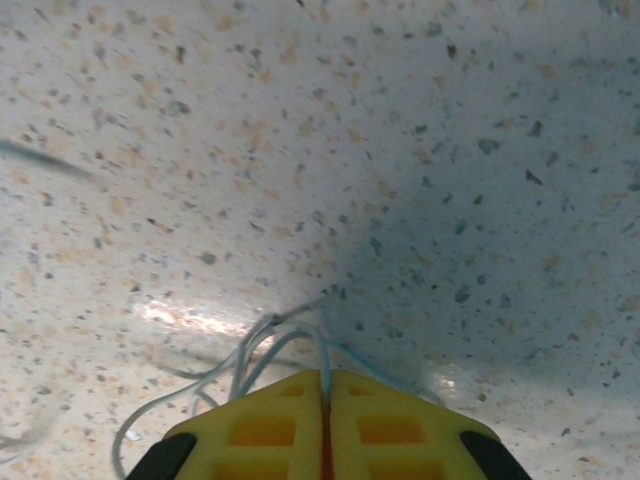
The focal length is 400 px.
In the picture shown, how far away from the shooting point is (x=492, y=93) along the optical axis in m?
0.083

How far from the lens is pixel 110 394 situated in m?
0.116

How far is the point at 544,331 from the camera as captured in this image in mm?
93

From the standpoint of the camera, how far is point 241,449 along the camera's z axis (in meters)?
0.060

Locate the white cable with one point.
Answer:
[278,345]

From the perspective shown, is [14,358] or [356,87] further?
[14,358]

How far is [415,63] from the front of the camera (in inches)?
3.32

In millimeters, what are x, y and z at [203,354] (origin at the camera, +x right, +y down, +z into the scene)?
(-31, 31, 108)

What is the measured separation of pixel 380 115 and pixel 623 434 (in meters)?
0.096

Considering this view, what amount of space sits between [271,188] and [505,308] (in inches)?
2.43

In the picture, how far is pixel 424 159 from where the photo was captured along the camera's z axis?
3.48 inches

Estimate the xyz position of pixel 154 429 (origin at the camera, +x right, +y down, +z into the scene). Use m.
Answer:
(-0.048, 0.055, 0.117)

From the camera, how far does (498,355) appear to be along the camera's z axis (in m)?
0.096

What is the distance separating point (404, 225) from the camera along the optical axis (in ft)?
0.303

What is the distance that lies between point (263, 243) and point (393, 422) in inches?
1.96

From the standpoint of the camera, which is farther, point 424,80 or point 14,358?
point 14,358

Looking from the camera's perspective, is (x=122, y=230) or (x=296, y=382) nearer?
(x=296, y=382)

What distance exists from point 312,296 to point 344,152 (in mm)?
36
